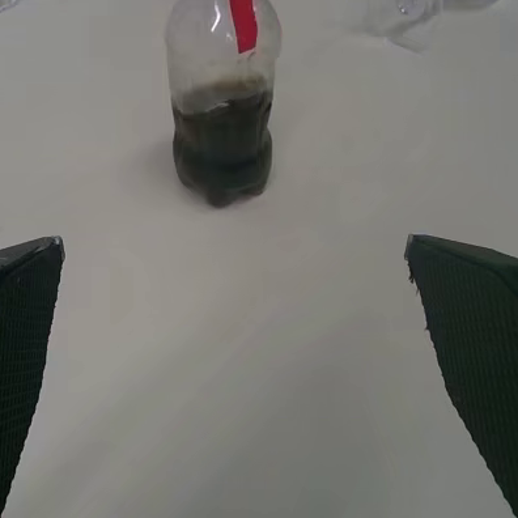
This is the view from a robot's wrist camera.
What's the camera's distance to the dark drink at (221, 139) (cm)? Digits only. 28.1
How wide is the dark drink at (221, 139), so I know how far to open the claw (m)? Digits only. 0.056
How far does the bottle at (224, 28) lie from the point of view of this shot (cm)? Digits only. 24.5
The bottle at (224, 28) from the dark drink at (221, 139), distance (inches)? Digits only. 2.4
